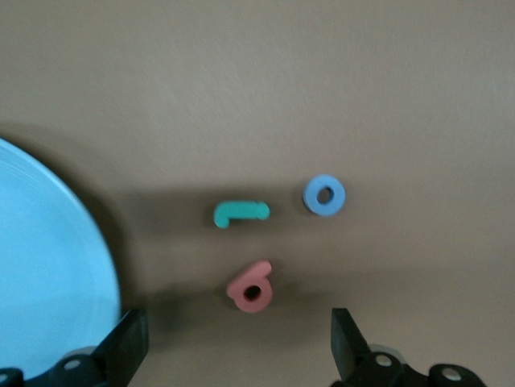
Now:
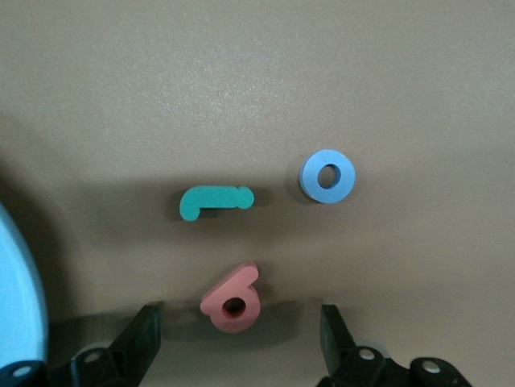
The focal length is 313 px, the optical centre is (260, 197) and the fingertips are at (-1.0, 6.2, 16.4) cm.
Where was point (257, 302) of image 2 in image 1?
[269, 290]
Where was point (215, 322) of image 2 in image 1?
[238, 304]
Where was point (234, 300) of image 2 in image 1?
[253, 287]
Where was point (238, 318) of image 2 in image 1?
[255, 301]
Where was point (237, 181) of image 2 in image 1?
[256, 197]
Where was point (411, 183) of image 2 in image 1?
[388, 201]
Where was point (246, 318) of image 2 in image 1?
[261, 301]
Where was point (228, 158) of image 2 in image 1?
[249, 177]
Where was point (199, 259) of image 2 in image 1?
[226, 255]
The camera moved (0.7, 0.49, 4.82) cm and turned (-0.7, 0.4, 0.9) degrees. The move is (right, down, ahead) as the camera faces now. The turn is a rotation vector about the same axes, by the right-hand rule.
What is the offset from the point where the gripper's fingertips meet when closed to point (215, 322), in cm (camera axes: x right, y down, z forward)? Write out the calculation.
Same point in image 1: (238, 304)
Lens distortion: small
Without the rotation = (238, 304) rotated by (0.7, -0.4, -0.9) degrees = (238, 300)
Parallax in x = 238 - 215 = 23 px
Pixels from centre = 238 - 260 = -22 px
Depth = (focal length · move right - pixels from centre · move ahead) / parallax = (313 · 0.7 - (-22) · 4.82) / 23 = (219.1 - (-106.04)) / 23 = 325.14 / 23 = 14.1 cm
Right of the camera = (x - centre x) · depth / focal length = (215 - 260) · 14.1 / 313 = -2.0 cm
Down from the camera = (y - centre y) · depth / focal length = (322 - 197) · 14.1 / 313 = 5.6 cm
Offset = (right, down, depth) - fingertips = (-2.0, 5.6, 14.1) - (-1.0, 6.2, 16.4) = (-1.0, -0.6, -2.3) cm
Would closing now pinch that exact spot? yes
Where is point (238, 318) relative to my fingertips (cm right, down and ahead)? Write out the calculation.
Same point in image 1: (255, 301)
Lens distortion: small
Without the rotation = (255, 301) rotated by (0.7, -0.4, -0.9) degrees = (254, 297)
Parallax in y = 297 - 318 = -21 px
Pixels from centre = 297 - 197 = 100 px
Depth = (focal length · move down - pixels from centre · move ahead) / parallax = (313 · 0.49 - 100 · 4.82) / (-21) = (153.37 - 482) / (-21) = -328.63 / (-21) = 15.6 cm
Right of the camera = (x - centre x) · depth / focal length = (238 - 260) · 15.6 / 313 = -1.1 cm
Down from the camera = (y - centre y) · depth / focal length = (318 - 197) · 15.6 / 313 = 6.0 cm
Offset = (right, down, depth) - fingertips = (-1.1, 6.0, 15.6) - (-1.0, 6.2, 16.4) = (-0.1, -0.2, -0.8) cm
Would closing now pinch that exact spot? yes
